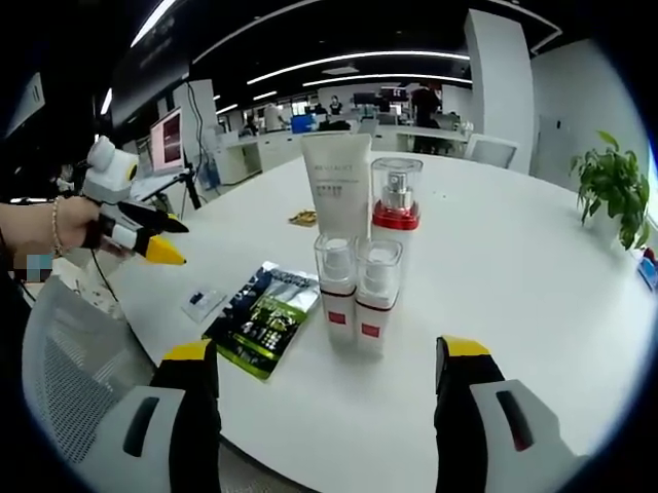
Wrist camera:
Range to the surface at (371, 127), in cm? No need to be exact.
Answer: About 191cm.
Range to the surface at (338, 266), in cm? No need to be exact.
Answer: About 15cm.
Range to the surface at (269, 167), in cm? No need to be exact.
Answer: About 291cm.
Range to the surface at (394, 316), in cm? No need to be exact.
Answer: About 23cm.
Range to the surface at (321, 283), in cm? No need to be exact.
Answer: About 17cm.
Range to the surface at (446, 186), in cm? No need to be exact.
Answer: About 55cm.
